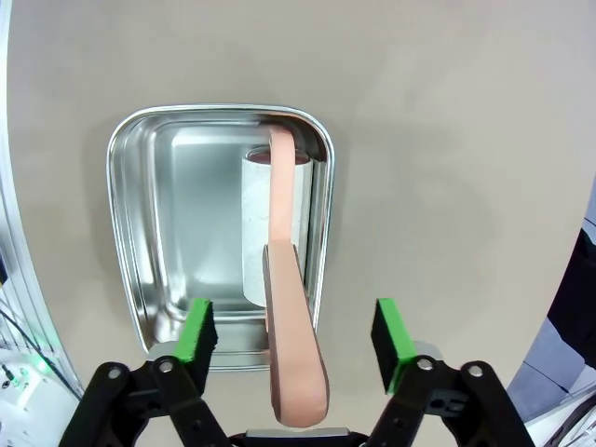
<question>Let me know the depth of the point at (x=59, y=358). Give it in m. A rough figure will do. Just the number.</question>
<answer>0.46</answer>
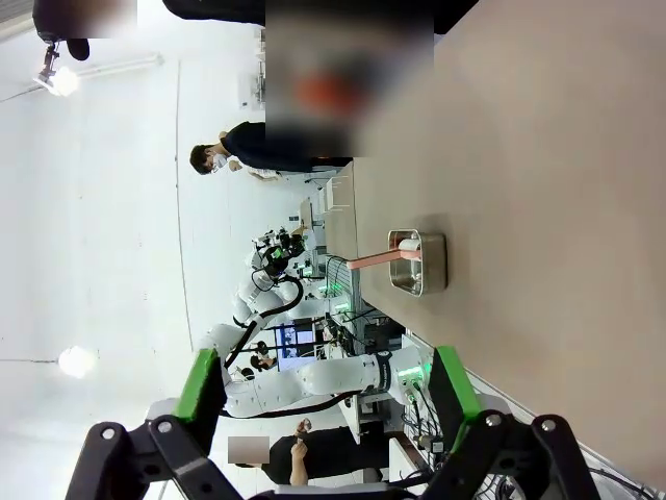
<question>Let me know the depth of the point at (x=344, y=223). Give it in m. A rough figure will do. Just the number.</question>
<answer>2.53</answer>
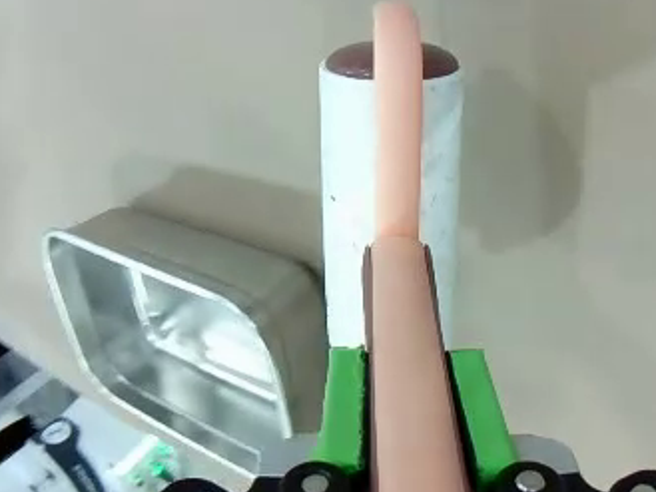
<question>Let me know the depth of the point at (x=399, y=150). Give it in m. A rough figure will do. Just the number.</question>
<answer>0.18</answer>
